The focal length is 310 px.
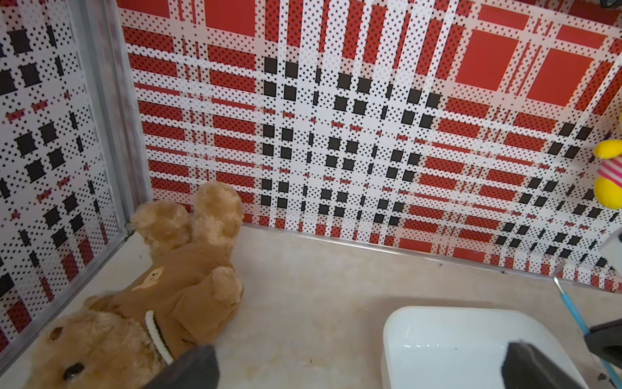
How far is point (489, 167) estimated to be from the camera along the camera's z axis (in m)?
0.512

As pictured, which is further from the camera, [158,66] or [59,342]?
[158,66]

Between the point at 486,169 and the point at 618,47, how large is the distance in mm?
241

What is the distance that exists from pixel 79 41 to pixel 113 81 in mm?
54

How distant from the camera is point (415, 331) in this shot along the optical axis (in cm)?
42.6

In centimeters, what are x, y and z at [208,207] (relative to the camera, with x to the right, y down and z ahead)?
(-13.3, 1.5, 44.5)

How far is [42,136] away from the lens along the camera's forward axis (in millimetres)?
439

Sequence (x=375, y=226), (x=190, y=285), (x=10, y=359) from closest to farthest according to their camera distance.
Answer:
(x=190, y=285) → (x=10, y=359) → (x=375, y=226)

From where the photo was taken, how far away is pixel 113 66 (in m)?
0.477

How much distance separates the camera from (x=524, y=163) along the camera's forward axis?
49.4cm

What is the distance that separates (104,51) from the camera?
1.499 feet

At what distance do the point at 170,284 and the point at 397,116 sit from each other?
37.6 cm

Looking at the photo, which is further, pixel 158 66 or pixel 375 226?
pixel 375 226

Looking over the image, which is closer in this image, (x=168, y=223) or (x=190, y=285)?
(x=190, y=285)

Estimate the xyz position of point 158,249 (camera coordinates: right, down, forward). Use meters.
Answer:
(-0.195, 0.067, 0.450)

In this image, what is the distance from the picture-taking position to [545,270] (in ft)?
1.983

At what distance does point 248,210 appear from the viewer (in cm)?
63.7

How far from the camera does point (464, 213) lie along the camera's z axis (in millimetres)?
574

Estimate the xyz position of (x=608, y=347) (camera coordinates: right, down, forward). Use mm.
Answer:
(281, 136, 258)

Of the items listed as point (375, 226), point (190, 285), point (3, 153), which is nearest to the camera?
point (190, 285)

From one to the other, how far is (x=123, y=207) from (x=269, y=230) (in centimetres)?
24.7

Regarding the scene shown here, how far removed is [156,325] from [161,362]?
0.106 feet
